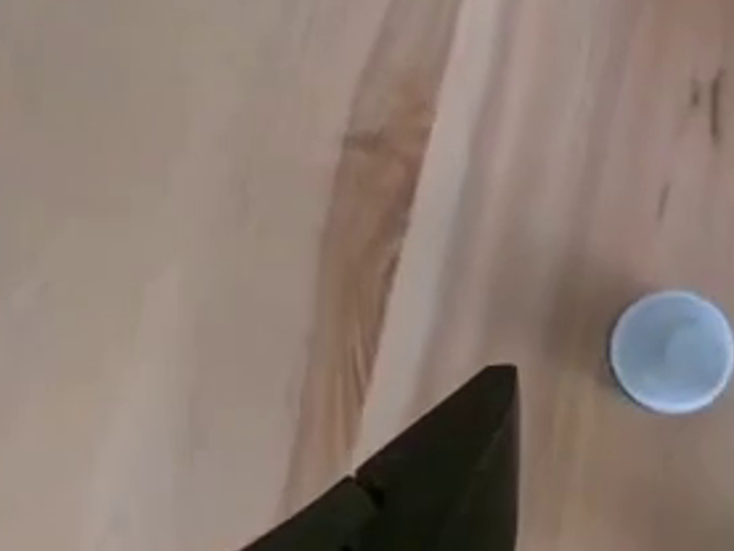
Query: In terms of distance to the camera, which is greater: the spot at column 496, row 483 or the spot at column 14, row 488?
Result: The spot at column 14, row 488
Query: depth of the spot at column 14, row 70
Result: Approx. 181 millimetres
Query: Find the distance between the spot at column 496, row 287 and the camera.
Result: Approx. 155 millimetres
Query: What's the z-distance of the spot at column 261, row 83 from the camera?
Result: Approx. 169 millimetres
